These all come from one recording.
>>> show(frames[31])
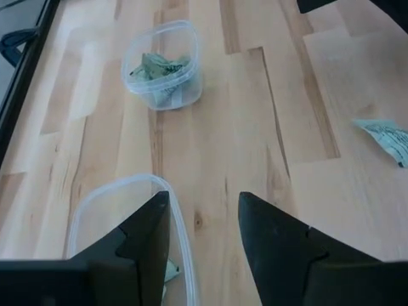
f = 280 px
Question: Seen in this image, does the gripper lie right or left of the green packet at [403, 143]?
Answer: left

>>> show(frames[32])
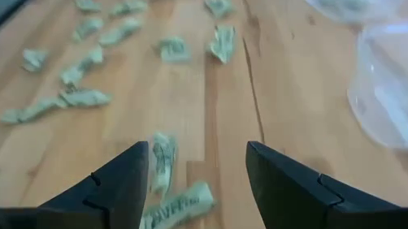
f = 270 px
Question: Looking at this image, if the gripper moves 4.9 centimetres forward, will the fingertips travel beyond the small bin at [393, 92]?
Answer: nope

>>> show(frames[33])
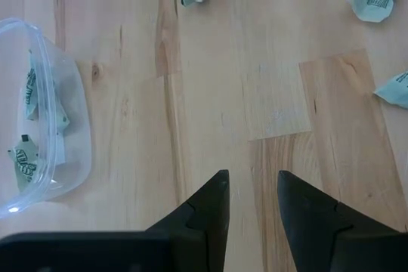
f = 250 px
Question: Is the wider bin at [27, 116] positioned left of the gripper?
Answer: yep

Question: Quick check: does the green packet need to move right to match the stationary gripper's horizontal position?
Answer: yep

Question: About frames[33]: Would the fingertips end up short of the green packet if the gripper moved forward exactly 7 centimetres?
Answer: yep

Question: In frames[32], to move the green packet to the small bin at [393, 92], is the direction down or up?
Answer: up

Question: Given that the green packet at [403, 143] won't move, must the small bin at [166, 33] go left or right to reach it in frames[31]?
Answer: right

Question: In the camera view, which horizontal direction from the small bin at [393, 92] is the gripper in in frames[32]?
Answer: left

